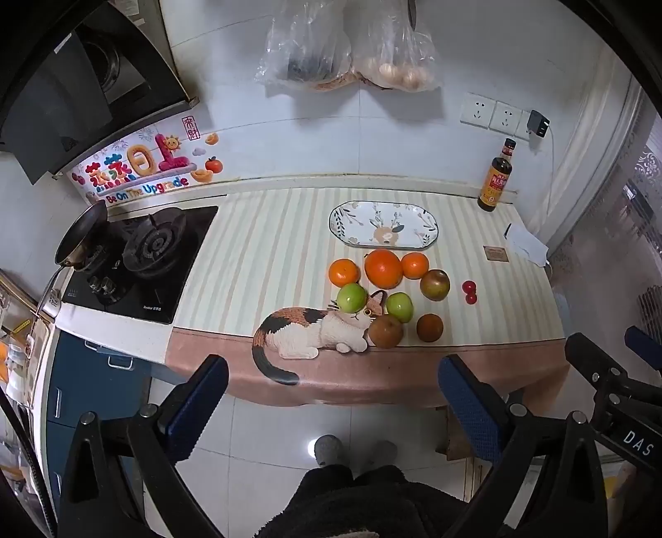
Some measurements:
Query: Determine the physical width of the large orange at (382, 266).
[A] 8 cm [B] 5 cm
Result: [A] 8 cm
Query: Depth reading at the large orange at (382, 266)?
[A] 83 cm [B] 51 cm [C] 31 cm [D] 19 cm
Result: [B] 51 cm
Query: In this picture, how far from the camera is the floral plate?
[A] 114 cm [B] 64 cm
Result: [B] 64 cm
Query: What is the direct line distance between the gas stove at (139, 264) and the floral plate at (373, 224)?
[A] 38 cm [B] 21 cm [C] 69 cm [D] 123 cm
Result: [C] 69 cm
